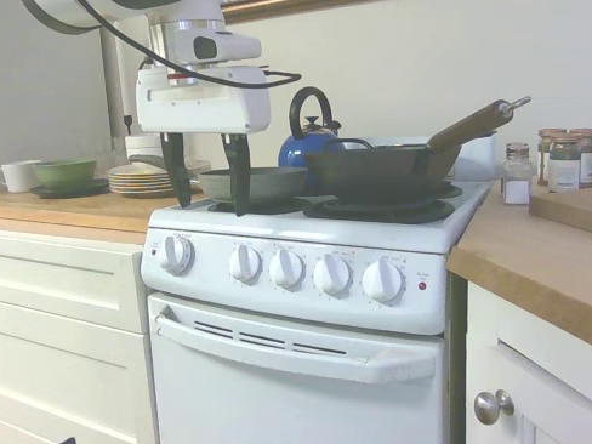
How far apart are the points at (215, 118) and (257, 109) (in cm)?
5.5
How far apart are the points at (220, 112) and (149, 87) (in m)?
0.126
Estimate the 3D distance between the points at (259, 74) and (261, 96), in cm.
2.4
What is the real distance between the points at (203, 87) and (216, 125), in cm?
4.6
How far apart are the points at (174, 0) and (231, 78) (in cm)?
9.5
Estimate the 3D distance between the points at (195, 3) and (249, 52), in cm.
7.9
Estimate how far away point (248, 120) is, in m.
0.514
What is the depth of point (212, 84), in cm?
53.8
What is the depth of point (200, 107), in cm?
55.3
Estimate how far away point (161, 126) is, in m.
0.602
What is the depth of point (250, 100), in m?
0.511
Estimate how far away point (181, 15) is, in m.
0.519
